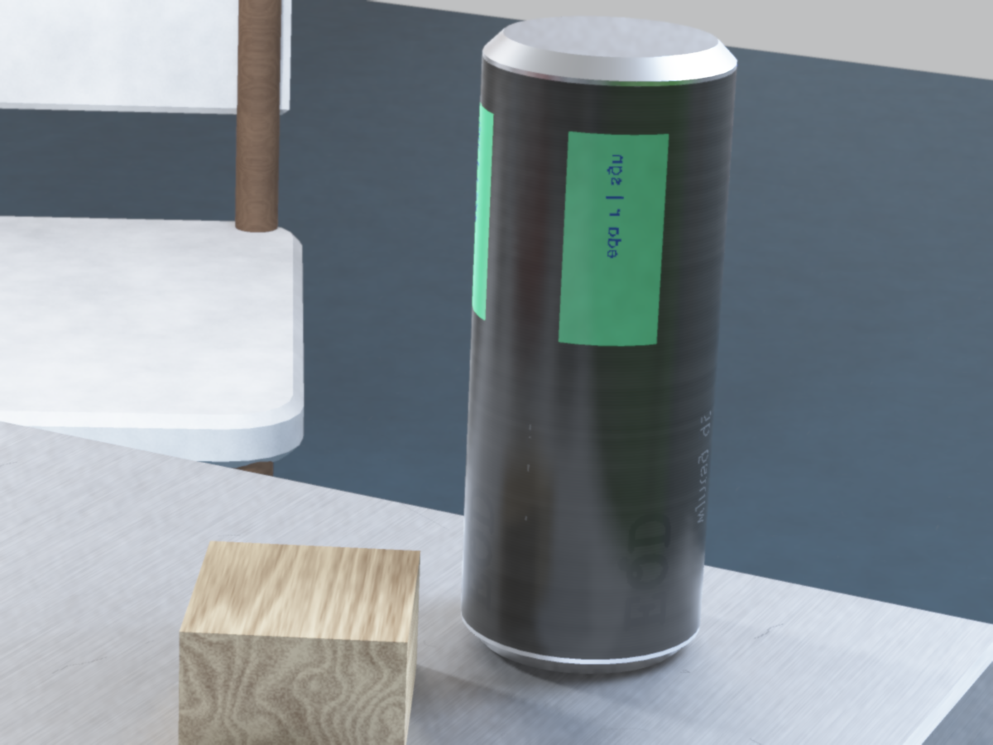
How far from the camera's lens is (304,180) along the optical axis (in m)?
3.99

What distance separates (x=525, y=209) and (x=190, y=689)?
11.8 centimetres

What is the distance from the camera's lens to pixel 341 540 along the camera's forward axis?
696mm

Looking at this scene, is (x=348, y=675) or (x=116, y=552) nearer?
(x=348, y=675)

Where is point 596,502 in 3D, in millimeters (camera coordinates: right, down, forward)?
(21, 27, 609)

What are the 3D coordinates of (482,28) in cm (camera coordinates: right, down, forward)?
(-2.4, -60.3, 510.9)

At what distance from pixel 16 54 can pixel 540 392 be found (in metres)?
1.32

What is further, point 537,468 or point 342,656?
point 537,468

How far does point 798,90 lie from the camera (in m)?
4.70

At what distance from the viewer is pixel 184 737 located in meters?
0.58

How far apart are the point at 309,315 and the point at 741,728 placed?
2.77m

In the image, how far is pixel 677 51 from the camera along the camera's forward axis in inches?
23.36

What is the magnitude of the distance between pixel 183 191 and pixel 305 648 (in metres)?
3.36

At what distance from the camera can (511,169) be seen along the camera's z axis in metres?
0.60

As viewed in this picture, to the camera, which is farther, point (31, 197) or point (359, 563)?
point (31, 197)

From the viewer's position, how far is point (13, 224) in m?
1.90

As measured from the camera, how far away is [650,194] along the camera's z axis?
59.1cm

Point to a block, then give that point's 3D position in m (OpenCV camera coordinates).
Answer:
[299, 646], at (-0.039, 0.054, 0.571)
